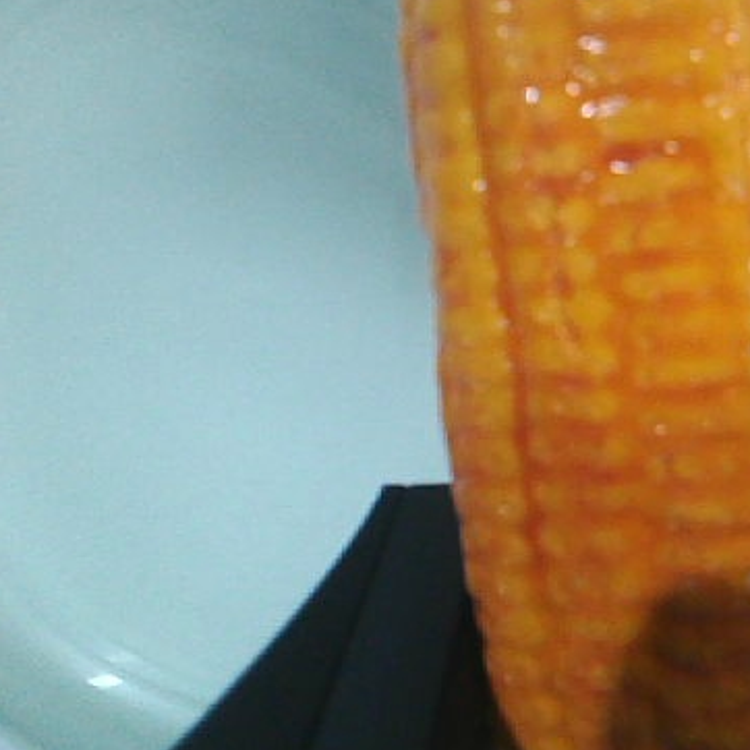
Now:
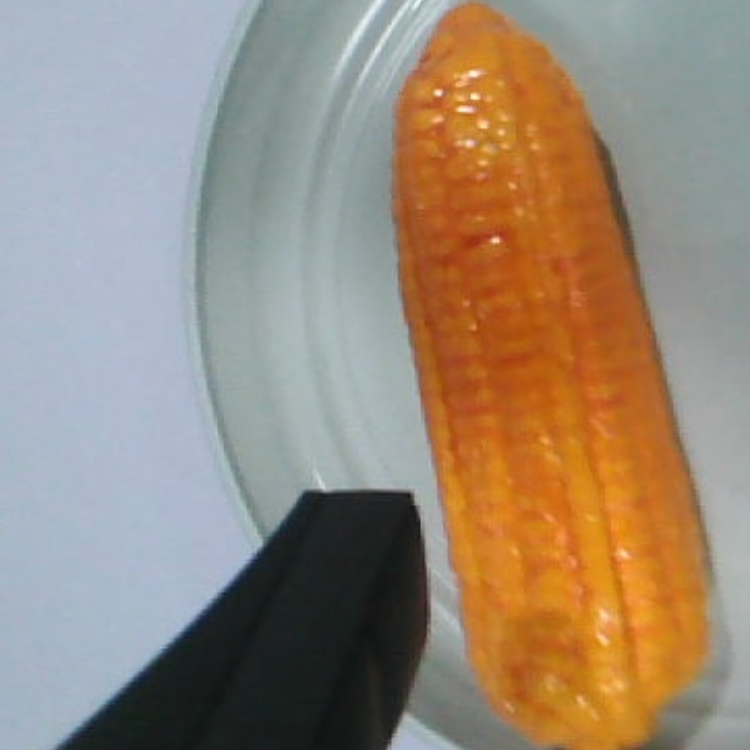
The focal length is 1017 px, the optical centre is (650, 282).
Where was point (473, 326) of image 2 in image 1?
moved
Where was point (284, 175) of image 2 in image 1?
out of view
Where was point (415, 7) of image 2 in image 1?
out of view
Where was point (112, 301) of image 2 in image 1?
out of view
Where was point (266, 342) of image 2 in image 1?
out of view
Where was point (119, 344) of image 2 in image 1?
out of view
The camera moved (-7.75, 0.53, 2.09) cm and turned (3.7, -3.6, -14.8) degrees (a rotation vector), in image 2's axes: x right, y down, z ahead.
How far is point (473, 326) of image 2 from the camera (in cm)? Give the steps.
Match in image 1: it moved, so can't triangulate
Depth ~ 17.2 cm
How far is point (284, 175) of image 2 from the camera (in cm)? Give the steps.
Match in image 1: out of view, so can't triangulate
Depth ~ 21.4 cm
